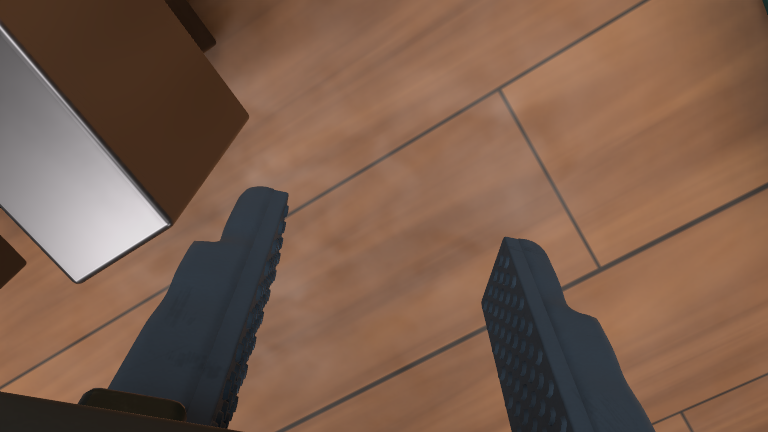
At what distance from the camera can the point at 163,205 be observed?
162 millimetres

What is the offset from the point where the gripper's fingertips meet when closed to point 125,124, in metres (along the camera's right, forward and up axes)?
(-0.069, 0.013, 0.032)

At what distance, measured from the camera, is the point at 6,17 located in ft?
0.472

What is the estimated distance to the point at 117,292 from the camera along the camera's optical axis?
357 millimetres

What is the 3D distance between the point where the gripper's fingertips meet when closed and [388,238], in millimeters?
190

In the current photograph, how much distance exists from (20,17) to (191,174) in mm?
58

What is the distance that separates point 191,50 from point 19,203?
96 millimetres

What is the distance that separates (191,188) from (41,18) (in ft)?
0.184

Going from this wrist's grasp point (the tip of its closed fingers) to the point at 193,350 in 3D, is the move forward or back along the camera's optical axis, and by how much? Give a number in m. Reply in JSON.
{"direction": "back", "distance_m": 0.063}

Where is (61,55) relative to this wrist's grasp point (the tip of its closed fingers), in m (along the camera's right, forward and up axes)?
(-0.081, 0.003, 0.048)

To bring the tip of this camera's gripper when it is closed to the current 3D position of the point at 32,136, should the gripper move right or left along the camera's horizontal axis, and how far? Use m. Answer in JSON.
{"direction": "left", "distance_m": 0.086}

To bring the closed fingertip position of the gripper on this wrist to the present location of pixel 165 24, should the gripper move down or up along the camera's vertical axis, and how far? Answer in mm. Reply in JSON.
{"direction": "up", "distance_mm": 76}

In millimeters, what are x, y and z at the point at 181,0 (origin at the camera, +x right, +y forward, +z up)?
(-90, 280, 96)

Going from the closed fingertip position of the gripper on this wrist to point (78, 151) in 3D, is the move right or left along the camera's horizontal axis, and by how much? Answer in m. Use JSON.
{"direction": "left", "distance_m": 0.075}

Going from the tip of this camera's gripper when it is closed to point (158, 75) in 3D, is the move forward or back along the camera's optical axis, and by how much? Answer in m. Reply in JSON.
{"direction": "forward", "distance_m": 0.045}

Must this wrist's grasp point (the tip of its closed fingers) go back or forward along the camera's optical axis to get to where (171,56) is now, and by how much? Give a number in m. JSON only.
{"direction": "forward", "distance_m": 0.062}

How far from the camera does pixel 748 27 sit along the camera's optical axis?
29.5cm

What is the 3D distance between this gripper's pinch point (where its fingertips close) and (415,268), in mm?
199

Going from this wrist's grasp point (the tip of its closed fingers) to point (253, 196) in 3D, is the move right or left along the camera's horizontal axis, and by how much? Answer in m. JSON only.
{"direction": "left", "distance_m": 0.030}

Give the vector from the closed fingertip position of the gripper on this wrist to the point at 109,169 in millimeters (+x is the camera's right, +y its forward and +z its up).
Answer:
(-69, 3, 20)
